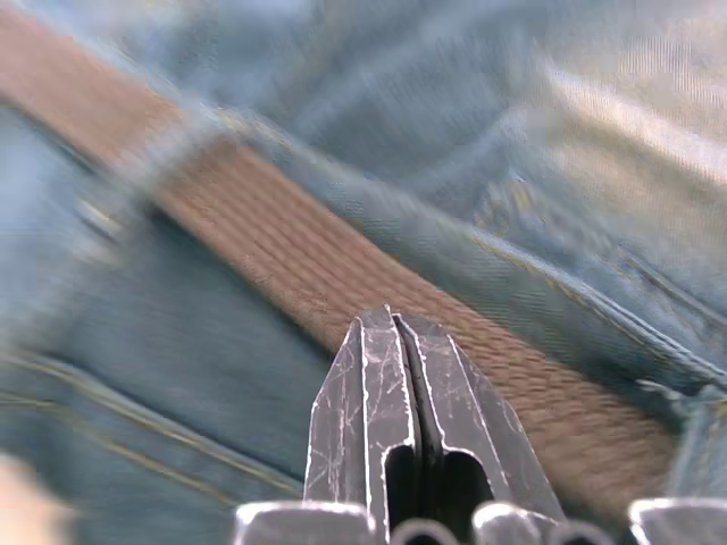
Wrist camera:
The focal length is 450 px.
I want to know how far the spot at pixel [274, 204] is from the spot at pixel [417, 102]. (in cm)
7.5
Distance of the spot at pixel [436, 126] from the lens? (in cm)
15.2
Tell me which of the spot at pixel [417, 102] and the spot at pixel [209, 421] is more distant from the lens.
spot at pixel [417, 102]
Do you think the spot at pixel [375, 401] or the spot at pixel [411, 291] is closer to the camera?
spot at pixel [375, 401]
How far away from the viewer does the spot at pixel [274, 204] sit? (in cm)
11.2
From where this photo was taken, how far away is the spot at pixel [311, 189]? (in cm)
11.9
In the actual world, the spot at pixel [375, 401] is how far from the spot at pixel [411, 291]? (in cm)
4.7
